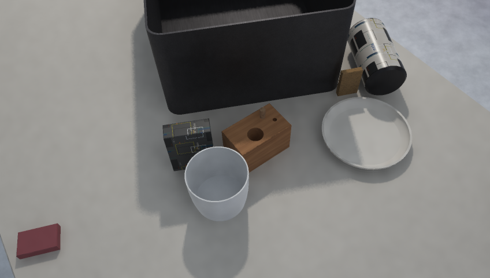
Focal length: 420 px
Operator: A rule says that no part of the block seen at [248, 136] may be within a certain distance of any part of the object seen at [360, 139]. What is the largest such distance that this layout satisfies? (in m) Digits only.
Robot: 0.05
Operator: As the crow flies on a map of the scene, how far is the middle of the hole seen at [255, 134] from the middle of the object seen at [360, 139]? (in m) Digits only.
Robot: 0.17
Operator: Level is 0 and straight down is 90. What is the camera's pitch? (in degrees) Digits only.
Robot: 55
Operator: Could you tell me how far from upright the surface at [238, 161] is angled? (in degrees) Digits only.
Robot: 2
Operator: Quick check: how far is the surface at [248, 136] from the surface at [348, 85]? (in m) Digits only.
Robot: 0.20
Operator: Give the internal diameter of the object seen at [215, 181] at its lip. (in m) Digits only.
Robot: 0.08
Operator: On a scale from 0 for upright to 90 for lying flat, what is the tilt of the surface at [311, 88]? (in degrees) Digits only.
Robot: 0
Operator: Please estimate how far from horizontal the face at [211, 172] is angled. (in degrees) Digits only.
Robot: 81
